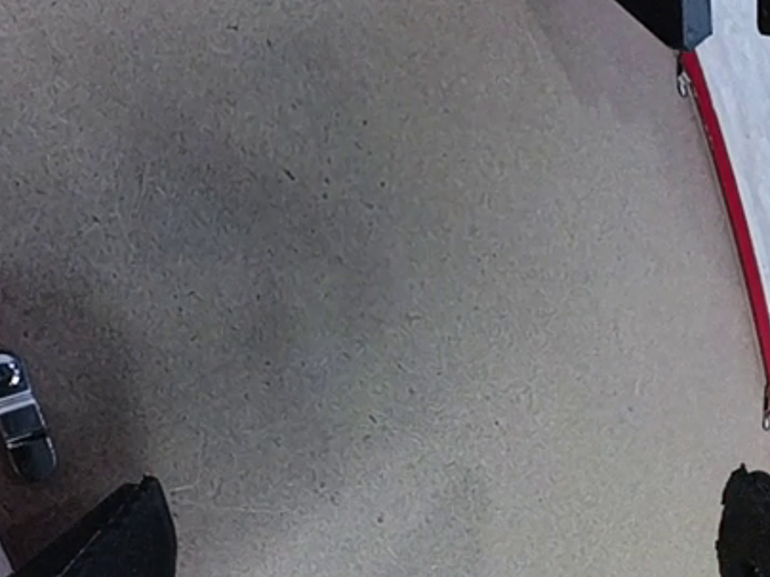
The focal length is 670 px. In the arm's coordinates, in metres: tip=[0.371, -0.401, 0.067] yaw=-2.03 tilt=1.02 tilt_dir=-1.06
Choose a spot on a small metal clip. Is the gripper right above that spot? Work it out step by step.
Small metal clip: at (6, 381)
Spot straight below the gripper: (292, 496)
Offset right in the image ≈ -0.059 m
Offset up in the image ≈ 0.019 m
Image right, in the arm's axes = (cos(yaw), sin(yaw)) = (cos(-2.03), sin(-2.03)) = (-0.443, -0.896)
Image up, in the arm's axes = (-sin(yaw), cos(yaw)) = (0.896, -0.443)
Move = offset right * image right + offset up * image up = -0.059 * (-0.443, -0.896) + 0.019 * (0.896, -0.443) = (0.043, 0.044) m
Goal = tip + move = (0.371, -0.401) + (0.043, 0.044) = (0.414, -0.357) m
Distance to move = sqrt(0.043^2 + 0.044^2) = 0.062 m
Lined up (within 0.02 m)? 0.062 >= 0.02, so no
